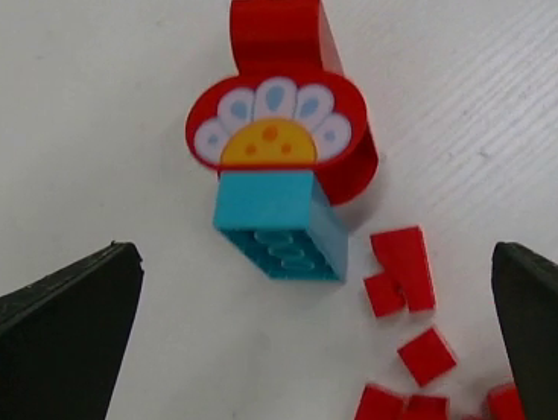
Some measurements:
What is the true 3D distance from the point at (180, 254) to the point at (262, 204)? 87 mm
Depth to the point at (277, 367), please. 246 mm
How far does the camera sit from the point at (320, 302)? 243 mm
